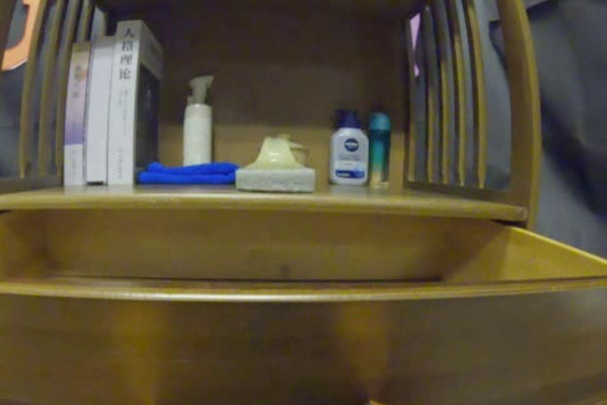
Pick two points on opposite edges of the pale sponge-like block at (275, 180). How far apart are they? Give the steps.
Real size ≈ 7.0 cm
Opposite edges: (236, 180), (314, 180)
Apparent size = 314 − 236 = 78 px
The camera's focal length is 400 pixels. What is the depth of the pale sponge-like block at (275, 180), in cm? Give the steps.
Depth = focal length × real size ÷ apparent size = 400 × 7.0 ÷ 78 = 35.9 cm
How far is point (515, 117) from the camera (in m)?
0.32
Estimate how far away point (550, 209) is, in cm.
77.0
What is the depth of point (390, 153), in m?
0.64
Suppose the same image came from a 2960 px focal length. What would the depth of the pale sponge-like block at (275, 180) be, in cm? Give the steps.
Depth = focal length × real size ÷ apparent size = 2960 × 7.0 ÷ 78 = 265.6 cm
